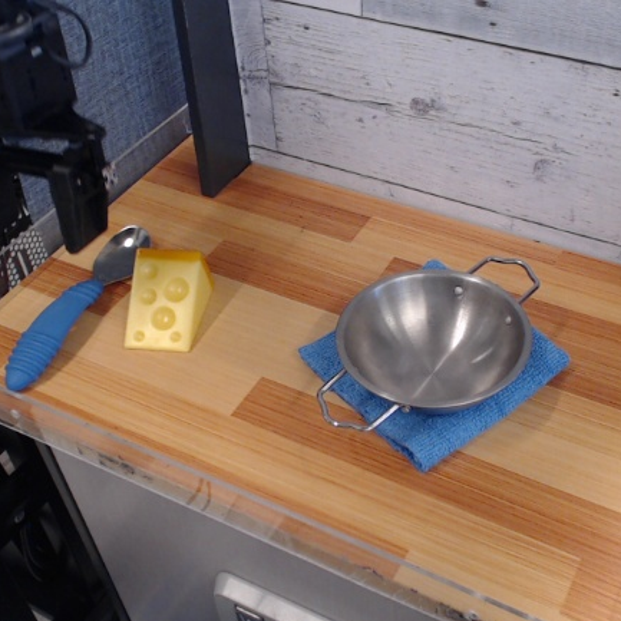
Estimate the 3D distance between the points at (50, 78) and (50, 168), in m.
0.044
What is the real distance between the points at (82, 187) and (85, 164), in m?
0.011
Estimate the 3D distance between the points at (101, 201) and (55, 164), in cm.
3.1
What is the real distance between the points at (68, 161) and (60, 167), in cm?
0.5
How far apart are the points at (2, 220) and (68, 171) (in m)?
0.081
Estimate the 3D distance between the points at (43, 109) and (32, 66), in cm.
2.1
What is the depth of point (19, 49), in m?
0.402
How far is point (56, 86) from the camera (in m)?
0.431
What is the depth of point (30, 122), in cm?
41.9
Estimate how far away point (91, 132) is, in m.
0.412
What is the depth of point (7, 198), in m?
0.473
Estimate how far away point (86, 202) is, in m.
0.446
